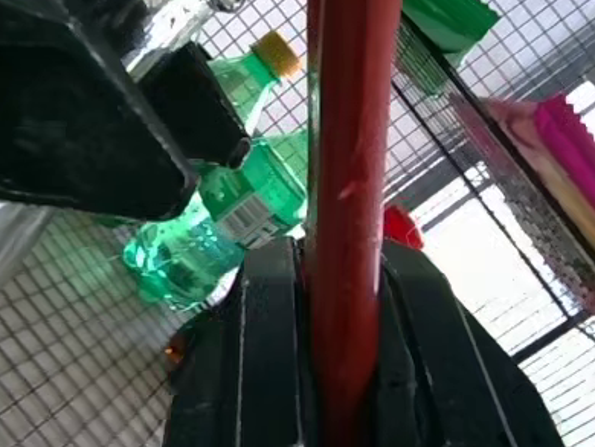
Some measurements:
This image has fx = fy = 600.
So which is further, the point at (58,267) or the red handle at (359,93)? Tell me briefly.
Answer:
That's the point at (58,267).
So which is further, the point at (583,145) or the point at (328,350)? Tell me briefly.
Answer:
That's the point at (583,145).
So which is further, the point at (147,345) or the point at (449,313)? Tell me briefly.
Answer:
That's the point at (147,345).
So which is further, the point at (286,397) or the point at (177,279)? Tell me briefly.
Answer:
That's the point at (177,279).
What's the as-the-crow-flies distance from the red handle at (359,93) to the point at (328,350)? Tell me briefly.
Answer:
~2.7 cm
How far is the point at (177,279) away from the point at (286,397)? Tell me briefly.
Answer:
The distance is about 30.5 cm.
